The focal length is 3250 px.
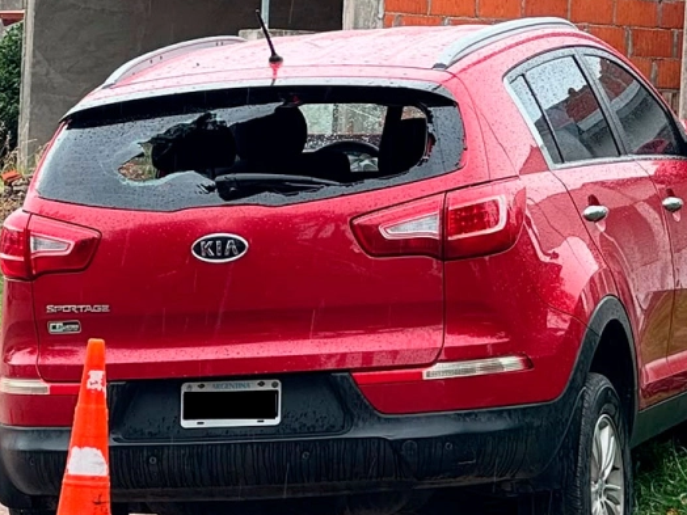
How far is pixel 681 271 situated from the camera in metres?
12.2

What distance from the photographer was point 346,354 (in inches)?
393

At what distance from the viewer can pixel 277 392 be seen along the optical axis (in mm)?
10066

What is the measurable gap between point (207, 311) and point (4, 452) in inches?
40.1

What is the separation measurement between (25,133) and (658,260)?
24.5 meters

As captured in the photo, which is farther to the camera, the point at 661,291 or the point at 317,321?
the point at 661,291

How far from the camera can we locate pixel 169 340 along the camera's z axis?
10.2m

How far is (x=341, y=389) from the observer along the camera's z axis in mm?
9987

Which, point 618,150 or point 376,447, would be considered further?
point 618,150

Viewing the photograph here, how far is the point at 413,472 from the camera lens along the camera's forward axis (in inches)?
394

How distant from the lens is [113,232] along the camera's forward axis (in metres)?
10.3

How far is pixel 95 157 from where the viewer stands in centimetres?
1064

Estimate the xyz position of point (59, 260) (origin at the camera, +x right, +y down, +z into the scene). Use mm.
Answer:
(-902, 8, 10350)

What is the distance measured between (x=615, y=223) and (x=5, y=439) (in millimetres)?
2255

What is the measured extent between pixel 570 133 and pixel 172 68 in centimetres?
141

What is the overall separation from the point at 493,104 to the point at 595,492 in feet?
4.47

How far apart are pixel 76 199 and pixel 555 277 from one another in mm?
1568

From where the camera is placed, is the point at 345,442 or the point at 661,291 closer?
the point at 345,442

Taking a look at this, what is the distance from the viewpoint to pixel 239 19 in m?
38.6

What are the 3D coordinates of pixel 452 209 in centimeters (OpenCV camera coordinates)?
(33, -15, 993)

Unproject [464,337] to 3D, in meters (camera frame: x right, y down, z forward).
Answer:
(0.37, 0.25, 10.00)
